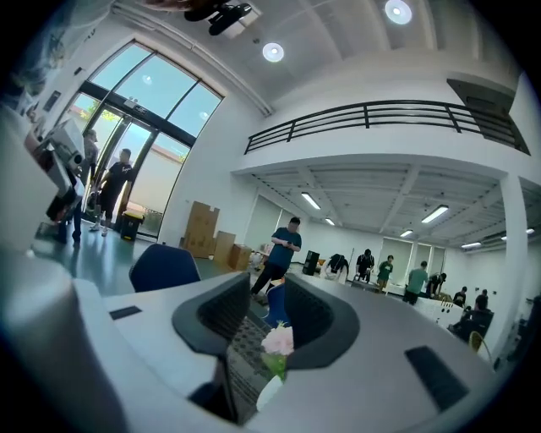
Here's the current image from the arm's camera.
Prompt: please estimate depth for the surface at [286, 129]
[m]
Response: 2.743

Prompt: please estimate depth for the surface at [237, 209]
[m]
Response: 3.919

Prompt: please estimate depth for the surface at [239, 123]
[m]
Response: 3.410

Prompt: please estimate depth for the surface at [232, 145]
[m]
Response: 3.402

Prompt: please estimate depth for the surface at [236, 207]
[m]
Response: 3.883

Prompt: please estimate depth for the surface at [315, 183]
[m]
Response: 2.987

